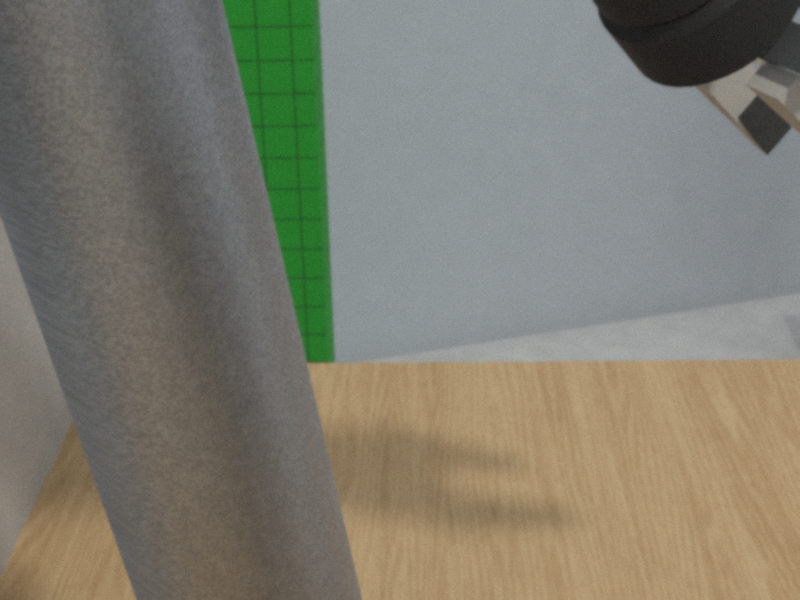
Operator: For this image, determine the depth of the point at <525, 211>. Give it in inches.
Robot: 118.8in.
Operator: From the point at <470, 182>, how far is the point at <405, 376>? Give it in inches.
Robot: 71.0in.
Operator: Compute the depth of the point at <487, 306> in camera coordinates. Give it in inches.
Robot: 121.8in.
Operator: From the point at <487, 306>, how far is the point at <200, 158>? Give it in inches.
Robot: 107.4in.
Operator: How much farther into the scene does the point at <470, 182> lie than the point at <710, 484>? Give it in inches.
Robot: 76.0in.
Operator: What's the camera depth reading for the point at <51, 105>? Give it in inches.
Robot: 14.0in.
